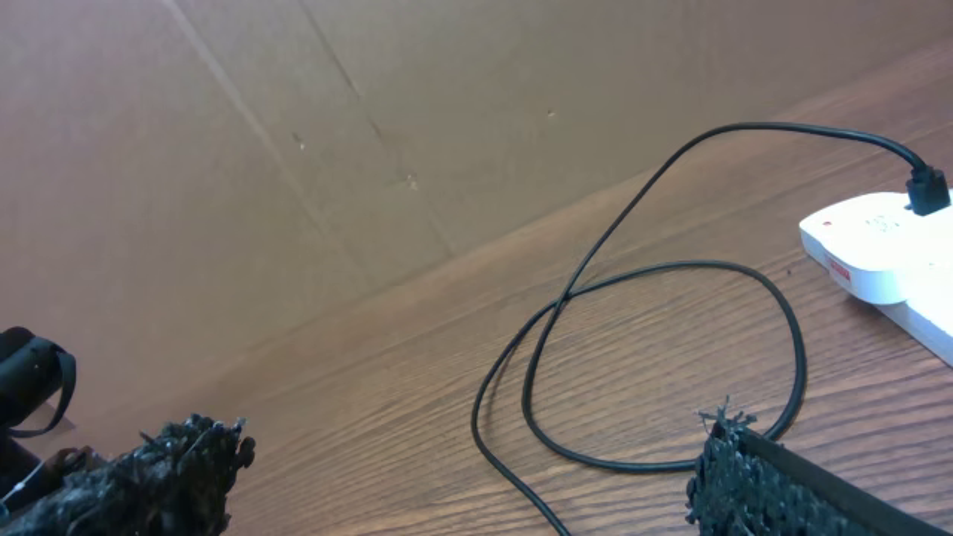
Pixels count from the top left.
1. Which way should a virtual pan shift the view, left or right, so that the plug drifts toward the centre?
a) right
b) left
a
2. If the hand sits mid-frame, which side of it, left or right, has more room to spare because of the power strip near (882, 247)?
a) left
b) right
a
